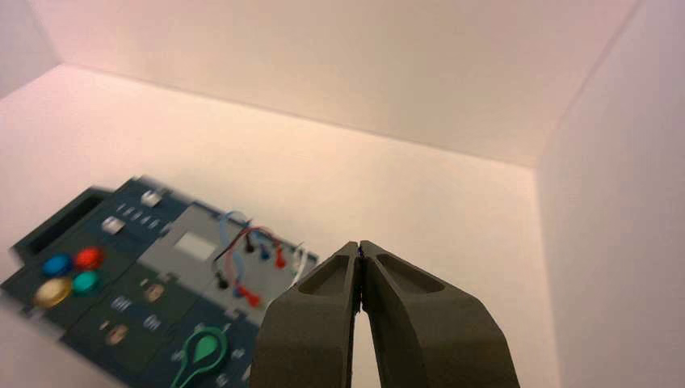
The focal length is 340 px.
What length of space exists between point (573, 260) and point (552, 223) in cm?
9.7

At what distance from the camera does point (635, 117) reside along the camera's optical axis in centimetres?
43.4

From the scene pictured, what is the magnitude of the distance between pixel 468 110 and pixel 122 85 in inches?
30.18

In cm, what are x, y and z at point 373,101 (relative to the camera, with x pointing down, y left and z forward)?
(-19.0, -7.3, 68.9)

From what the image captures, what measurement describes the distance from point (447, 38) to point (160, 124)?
1.910 ft

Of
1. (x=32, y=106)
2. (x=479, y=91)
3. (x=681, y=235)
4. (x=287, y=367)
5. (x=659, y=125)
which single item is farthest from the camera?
(x=32, y=106)

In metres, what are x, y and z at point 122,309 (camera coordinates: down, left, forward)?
(0.128, 0.242, 0.383)

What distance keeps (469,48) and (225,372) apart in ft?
1.935

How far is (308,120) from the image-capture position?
0.754m

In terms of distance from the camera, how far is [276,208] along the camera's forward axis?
0.594 m

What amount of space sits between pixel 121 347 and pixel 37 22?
80.7cm

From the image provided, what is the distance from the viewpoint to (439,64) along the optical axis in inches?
23.82

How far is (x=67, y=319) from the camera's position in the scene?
37.2 cm

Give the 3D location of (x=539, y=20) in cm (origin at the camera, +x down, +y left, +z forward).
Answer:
(-26.9, -30.9, 52.1)

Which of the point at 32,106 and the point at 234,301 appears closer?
the point at 234,301

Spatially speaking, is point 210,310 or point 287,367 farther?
point 210,310

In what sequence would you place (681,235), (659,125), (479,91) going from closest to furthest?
(681,235) → (659,125) → (479,91)

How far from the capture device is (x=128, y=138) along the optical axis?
0.680 m

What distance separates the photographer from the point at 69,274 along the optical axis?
1.327 ft

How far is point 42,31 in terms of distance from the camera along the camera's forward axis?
2.534 feet

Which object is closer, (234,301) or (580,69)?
(234,301)

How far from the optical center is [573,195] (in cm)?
52.8

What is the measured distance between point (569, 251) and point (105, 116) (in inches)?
35.30
